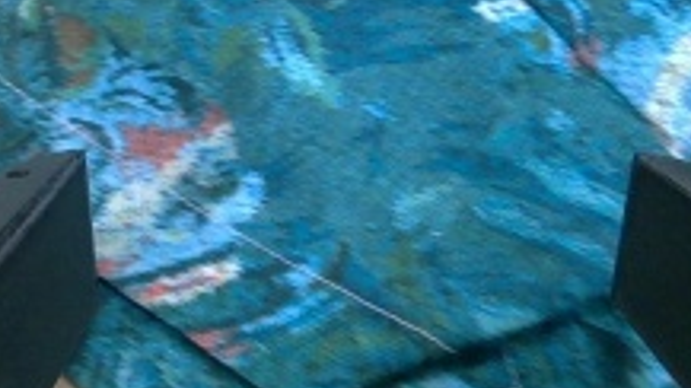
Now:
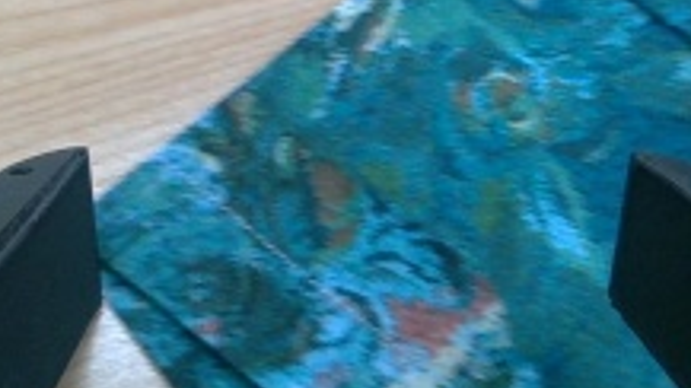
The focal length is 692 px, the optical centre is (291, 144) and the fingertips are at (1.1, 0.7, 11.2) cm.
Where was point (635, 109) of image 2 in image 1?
out of view
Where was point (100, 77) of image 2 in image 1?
out of view
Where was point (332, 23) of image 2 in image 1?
out of view
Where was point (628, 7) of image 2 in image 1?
out of view
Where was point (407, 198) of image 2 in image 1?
[148, 44]
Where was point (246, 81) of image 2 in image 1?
out of view
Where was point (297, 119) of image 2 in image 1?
out of view
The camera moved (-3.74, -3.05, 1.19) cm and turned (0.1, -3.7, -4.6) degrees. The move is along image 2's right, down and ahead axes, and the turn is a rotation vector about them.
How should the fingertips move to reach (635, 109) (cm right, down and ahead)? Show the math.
In image 1: out of view, so can't triangulate
Depth ≈ 13.5 cm
Right of the camera = (x − centre x) × depth / focal length = (635 − 291) × 13.5 / 692 = 6.7 cm
Down from the camera = (y − centre y) × depth / focal length = (109 − 144) × 13.5 / 692 = -0.7 cm
Offset = (right, down, depth) − fingertips = (6.7, -0.7, 13.5) − (1.1, 0.7, 11.2) = (5.6, -1.4, 2.3) cm
Between the fingers? no
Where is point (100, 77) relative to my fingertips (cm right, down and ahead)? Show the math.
In image 1: out of view, so can't triangulate
Depth ≈ 12.0 cm
Right of the camera = (x − centre x) × depth / focal length = (100 − 291) × 12.0 / 692 = -3.3 cm
Down from the camera = (y − centre y) × depth / focal length = (77 − 144) × 12.0 / 692 = -1.2 cm
Offset = (right, down, depth) − fingertips = (-3.3, -1.2, 12.0) − (1.1, 0.7, 11.2) = (-4.4, -1.9, 0.8) cm
Between the fingers? maybe
